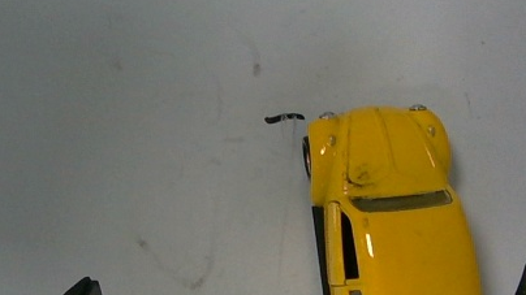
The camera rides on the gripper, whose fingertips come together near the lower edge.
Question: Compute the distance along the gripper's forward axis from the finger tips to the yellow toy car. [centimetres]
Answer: 3.5 centimetres

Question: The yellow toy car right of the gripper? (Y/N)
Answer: Y

